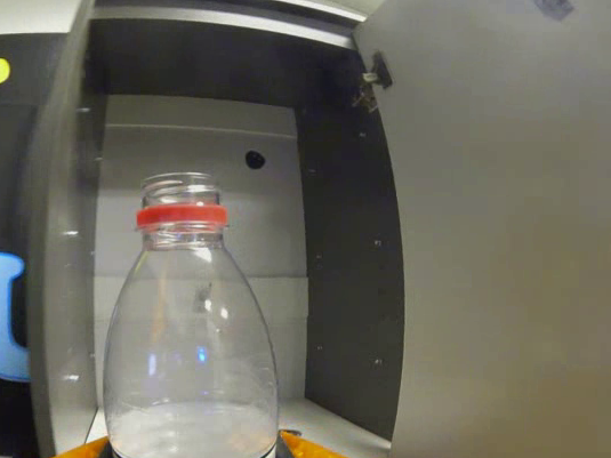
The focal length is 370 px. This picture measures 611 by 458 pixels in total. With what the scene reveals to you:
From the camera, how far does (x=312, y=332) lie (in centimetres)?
60.6

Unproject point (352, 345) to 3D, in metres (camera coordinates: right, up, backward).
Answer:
(0.073, -0.180, -0.490)

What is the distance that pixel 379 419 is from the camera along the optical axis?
405mm

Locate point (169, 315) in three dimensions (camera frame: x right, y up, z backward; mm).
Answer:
(-37, -28, -94)

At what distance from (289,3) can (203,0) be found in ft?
0.376

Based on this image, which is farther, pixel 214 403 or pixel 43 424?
pixel 43 424

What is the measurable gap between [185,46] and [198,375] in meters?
0.488

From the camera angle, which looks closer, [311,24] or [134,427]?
[134,427]

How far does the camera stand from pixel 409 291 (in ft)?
1.248

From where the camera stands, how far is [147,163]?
573mm

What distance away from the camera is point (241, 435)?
8.9 centimetres

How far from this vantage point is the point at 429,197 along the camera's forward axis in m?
0.362

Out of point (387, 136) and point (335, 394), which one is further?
point (335, 394)

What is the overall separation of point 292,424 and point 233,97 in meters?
0.645

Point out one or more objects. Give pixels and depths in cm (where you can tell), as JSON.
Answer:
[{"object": "clear plastic bottle", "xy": [191, 386]}, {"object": "open cabinet", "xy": [249, 215], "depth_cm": 63.2}, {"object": "cabinet door", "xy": [549, 283]}]

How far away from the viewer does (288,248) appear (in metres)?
0.650

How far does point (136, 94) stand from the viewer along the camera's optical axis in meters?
0.585

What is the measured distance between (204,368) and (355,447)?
1.295ft
